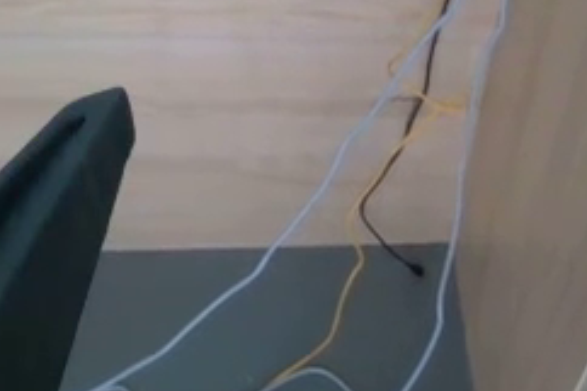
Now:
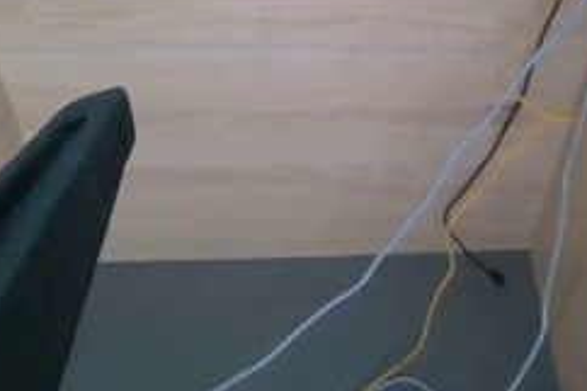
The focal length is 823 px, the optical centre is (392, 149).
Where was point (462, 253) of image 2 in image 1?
[377, 246]
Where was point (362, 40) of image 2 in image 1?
[258, 29]
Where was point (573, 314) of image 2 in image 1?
[479, 305]
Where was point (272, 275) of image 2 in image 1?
[191, 266]
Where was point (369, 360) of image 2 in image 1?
[281, 351]
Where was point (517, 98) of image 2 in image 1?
[417, 89]
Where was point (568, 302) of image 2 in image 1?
[476, 293]
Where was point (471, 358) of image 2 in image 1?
[384, 349]
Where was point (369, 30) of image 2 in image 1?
[264, 19]
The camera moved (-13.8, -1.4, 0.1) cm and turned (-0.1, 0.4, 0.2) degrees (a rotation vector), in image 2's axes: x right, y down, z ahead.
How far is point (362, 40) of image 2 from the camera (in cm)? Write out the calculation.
Same point in image 1: (258, 29)
Lens distortion: small
Without the rotation = (258, 29) rotated by (0.1, -0.4, -0.2) degrees = (252, 28)
Shift in x = 252 - 362 = -110 px
Pixels from centre = 252 - 392 = -140 px
Depth = (focal length * move right - pixels from centre * move ahead) / shift = (823 * (-13.8) - (-140) * 0.1) / (-110) = (-11357.4 - (-14)) / (-110) = -11343.4 / (-110) = 103.1 cm
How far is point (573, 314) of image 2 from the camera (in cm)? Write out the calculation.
Same point in image 1: (479, 305)
Lens distortion: small
Without the rotation = (479, 305) rotated by (0.1, -0.4, -0.2) degrees = (474, 303)
Shift in x = 474 - 573 = -99 px
Pixels from centre = 474 - 392 = 82 px
Depth = (focal length * move right - pixels from centre * move ahead) / shift = (823 * (-13.8) - 82 * 0.1) / (-99) = (-11357.4 - 8.2) / (-99) = -11365.6 / (-99) = 114.8 cm
